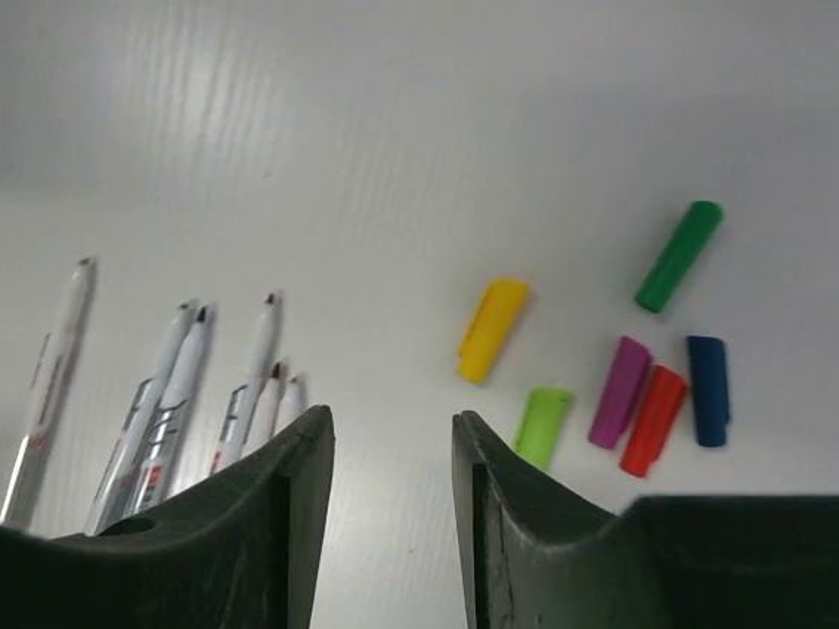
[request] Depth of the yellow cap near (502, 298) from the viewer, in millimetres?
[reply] 216 mm
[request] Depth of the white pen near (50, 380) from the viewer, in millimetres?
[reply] 241 mm
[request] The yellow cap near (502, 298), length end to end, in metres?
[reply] 0.04 m
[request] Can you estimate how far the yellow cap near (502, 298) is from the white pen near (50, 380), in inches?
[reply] 7 in
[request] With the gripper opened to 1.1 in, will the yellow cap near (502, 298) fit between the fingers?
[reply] yep
